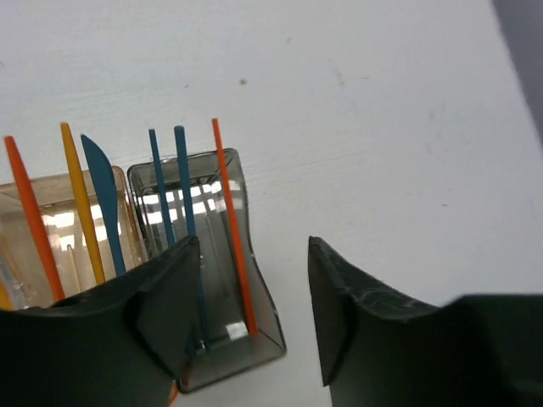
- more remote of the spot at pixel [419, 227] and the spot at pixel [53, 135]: the spot at pixel [419, 227]
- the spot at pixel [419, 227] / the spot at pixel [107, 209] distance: 0.315 m
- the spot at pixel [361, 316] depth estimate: 0.067 m
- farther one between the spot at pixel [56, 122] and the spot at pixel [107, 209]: the spot at pixel [56, 122]
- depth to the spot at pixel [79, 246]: 0.270 m
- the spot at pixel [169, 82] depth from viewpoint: 0.309 m
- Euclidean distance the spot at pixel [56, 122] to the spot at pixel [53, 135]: 0.011 m
